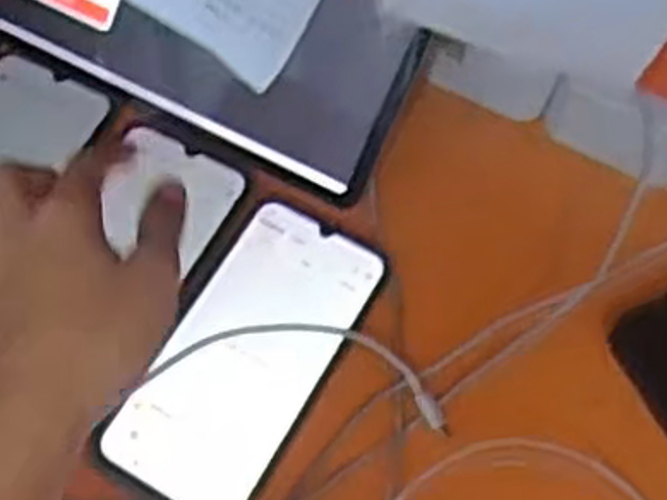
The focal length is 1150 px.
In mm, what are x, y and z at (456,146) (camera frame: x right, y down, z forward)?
(67, -57, 634)

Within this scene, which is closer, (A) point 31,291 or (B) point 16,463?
(B) point 16,463

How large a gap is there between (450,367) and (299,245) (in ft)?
0.319

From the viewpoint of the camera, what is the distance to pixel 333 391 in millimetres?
556

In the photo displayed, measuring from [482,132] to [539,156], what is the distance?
0.033 m

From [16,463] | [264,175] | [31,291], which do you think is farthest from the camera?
[264,175]

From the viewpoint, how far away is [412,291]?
0.586 meters

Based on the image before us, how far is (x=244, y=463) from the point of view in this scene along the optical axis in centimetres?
53.7

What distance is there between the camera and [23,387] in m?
0.410

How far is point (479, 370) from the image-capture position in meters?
0.567

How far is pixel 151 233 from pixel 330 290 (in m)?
0.136

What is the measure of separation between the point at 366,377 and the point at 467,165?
14.0 cm

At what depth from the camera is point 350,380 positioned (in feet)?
1.830

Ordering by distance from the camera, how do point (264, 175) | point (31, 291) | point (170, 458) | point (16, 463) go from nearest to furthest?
point (16, 463), point (31, 291), point (170, 458), point (264, 175)

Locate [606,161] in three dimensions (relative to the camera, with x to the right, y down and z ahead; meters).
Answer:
(0.149, -0.049, 0.649)

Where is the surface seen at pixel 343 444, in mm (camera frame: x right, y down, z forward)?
(4, 90, 544)

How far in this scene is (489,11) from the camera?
1.091ft

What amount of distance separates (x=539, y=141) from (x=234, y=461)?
24.8cm

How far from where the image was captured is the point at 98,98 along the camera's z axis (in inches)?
24.24

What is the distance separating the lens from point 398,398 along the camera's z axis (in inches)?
21.86

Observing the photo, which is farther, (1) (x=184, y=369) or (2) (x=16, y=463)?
(1) (x=184, y=369)

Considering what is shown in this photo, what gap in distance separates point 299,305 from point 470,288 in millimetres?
86
